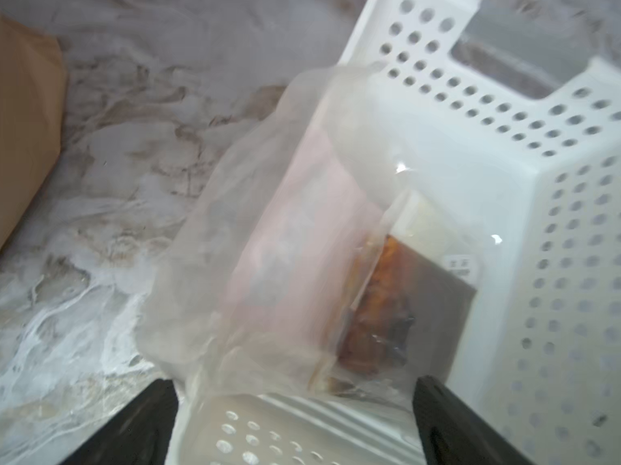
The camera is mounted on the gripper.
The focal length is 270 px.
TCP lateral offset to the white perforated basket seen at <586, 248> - right by 0.200 m
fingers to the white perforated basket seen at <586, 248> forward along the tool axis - 0.104 m
